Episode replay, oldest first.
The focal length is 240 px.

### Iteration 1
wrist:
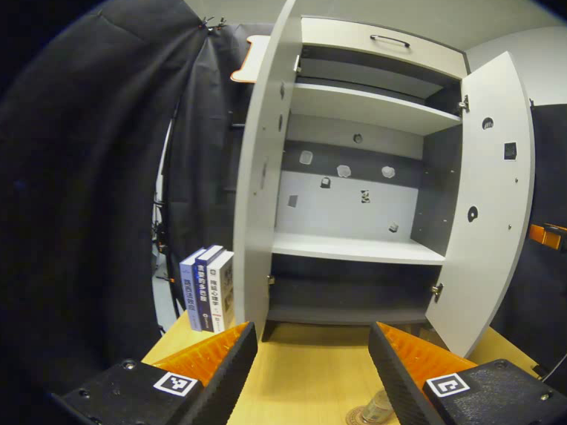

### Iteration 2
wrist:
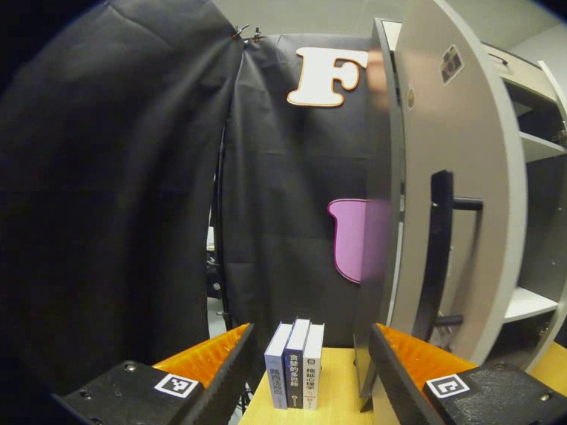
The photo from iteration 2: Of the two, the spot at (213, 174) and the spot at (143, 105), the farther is the spot at (213, 174).
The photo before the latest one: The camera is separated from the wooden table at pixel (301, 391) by 39.3 cm.
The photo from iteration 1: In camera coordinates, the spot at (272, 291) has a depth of 67.4 cm.
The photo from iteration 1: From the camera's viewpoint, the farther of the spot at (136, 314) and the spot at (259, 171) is the spot at (136, 314).
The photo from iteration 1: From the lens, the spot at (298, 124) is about 74.8 cm away.
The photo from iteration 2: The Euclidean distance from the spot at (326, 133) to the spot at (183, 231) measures 51.5 cm.
